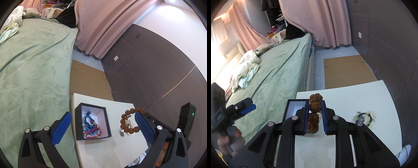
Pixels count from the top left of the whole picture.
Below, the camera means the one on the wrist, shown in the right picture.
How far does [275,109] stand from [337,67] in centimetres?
102.1

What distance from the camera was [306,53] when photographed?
0.763 metres

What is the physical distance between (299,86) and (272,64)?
495 millimetres

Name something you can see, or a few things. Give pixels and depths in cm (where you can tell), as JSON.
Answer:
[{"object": "brown bead bracelet", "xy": [315, 107]}, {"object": "black box", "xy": [287, 111], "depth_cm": 27.4}]

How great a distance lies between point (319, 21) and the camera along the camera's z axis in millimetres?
1109

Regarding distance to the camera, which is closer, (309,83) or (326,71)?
(309,83)

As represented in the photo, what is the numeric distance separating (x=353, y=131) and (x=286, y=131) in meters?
0.064

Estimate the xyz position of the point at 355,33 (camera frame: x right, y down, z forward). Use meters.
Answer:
(0.732, -0.892, 1.095)

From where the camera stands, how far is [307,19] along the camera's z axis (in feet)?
3.594

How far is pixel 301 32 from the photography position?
3.866 ft

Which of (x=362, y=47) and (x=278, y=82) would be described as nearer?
(x=278, y=82)

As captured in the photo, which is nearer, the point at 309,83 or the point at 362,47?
the point at 309,83

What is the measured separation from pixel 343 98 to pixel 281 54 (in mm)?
822

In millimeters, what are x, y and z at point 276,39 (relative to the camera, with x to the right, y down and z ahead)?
(-869, -974, 1448)

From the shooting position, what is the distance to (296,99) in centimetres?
29.2

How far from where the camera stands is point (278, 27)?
178.8 centimetres

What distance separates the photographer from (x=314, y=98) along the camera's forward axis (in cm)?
12.2

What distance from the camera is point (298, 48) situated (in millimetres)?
832
